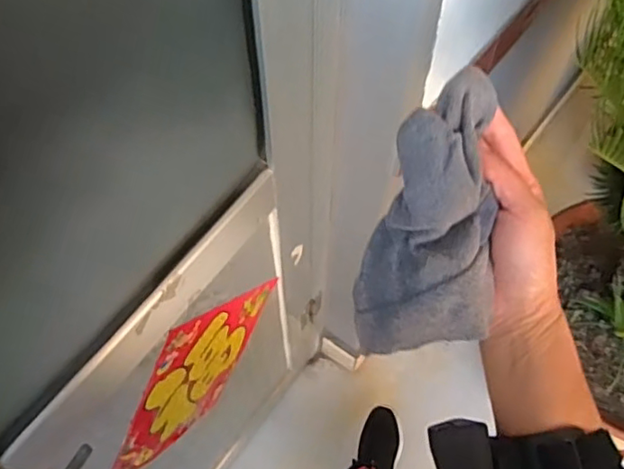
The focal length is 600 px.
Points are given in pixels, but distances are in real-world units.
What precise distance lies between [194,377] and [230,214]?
0.277 m

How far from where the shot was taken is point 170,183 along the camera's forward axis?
0.555 m

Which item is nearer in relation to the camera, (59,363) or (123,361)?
(59,363)

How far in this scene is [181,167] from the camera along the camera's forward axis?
21.87 inches

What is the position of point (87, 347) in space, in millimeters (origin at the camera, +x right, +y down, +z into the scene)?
(-200, 100, 532)

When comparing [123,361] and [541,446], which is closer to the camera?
[541,446]

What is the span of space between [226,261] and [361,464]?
0.710 meters

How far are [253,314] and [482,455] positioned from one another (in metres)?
0.537

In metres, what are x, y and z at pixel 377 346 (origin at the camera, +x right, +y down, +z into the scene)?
(0.042, 0.072, 0.386)

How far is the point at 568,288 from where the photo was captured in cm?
111.0

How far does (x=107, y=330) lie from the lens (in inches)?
21.34

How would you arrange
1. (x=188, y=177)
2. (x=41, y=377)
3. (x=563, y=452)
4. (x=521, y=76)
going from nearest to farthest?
(x=563, y=452) < (x=41, y=377) < (x=188, y=177) < (x=521, y=76)

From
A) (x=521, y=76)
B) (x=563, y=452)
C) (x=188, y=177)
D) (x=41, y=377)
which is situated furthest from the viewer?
(x=521, y=76)

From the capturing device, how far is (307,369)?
133.9 cm

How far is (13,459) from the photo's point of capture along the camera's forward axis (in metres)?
0.508

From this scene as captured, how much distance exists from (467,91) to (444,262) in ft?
0.334

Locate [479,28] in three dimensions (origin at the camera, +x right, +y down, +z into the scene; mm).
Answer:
(180, -222, 646)

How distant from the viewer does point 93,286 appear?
0.532m

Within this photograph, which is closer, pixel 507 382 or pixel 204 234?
pixel 507 382

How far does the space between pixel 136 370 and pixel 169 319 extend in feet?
0.206

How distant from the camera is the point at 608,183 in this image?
2.547ft

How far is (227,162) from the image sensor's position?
1.900ft

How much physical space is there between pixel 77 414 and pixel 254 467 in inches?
30.74
